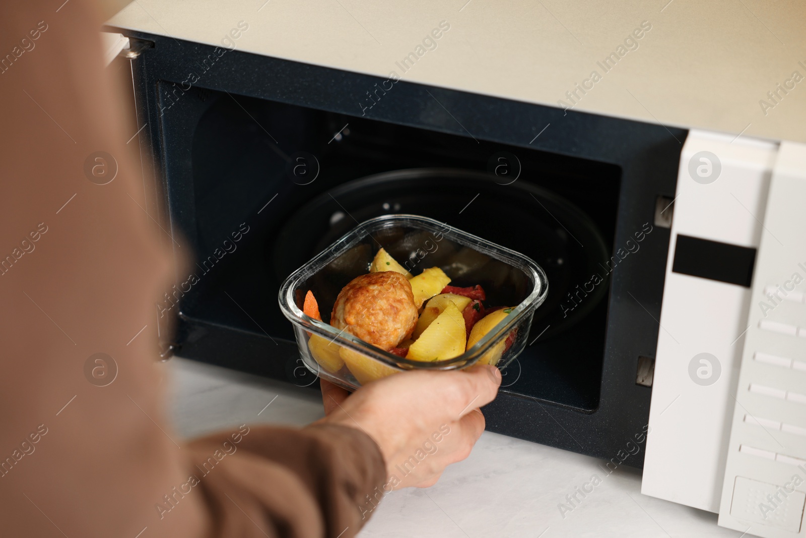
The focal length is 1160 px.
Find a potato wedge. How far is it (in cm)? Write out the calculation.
Pixel: (365, 366)
Edges: (338, 353), (399, 372)
Size in pixels = √((399 − 338)² + (372 − 353)²) = 64 px
Physical size ≈ 4.1 cm
Distance from the camera = focal length × physical size / size in pixels = 1160 × 4.1 / 64 = 74.3 cm
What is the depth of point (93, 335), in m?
0.475
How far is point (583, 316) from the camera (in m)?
0.853
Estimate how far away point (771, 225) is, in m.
0.646
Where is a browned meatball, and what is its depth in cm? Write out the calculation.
Pixel: (377, 309)
Edges: (333, 306), (417, 310)
Size in pixels = √((417 − 333)² + (310 − 306)²) = 84 px
Physical size ≈ 5.5 cm
Distance from the camera = focal length × physical size / size in pixels = 1160 × 5.5 / 84 = 76.0 cm
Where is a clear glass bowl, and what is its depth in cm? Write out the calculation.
Pixel: (414, 255)
Edges: (284, 311), (545, 275)
Size in pixels = √((545 − 284)² + (311 − 275)²) = 263 px
Physical size ≈ 19.0 cm
Distance from the camera = focal length × physical size / size in pixels = 1160 × 19.0 / 263 = 83.8 cm
